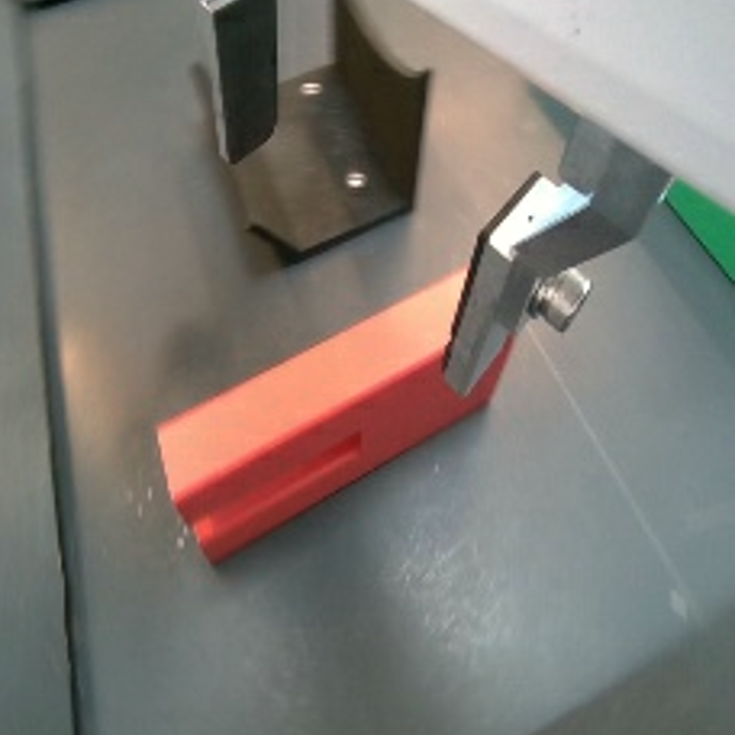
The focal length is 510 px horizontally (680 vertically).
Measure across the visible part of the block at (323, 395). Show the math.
Physical span ~ 5.9 cm
Edges: (299, 355), (366, 469)
Span in the image = sqrt((366 - 299)**2 + (469 - 355)**2) = 132 px
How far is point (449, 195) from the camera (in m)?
0.32
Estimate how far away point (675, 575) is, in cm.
21.7
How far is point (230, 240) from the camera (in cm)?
31.1
